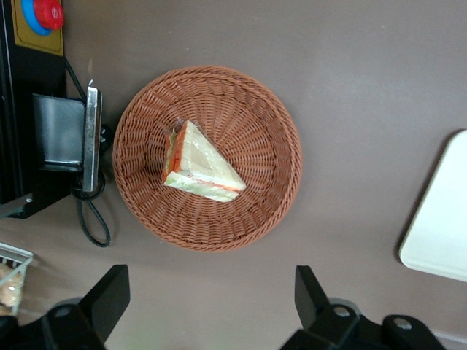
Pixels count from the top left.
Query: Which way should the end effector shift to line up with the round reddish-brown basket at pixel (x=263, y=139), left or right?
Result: right
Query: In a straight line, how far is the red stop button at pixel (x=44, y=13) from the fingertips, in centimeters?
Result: roughly 40 centimeters
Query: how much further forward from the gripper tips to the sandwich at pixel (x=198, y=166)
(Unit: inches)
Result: roughly 9 inches
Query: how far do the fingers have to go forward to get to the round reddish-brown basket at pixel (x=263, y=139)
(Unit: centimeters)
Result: roughly 31 centimeters
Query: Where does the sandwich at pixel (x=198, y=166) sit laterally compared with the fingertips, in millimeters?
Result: 36 millimeters to the left
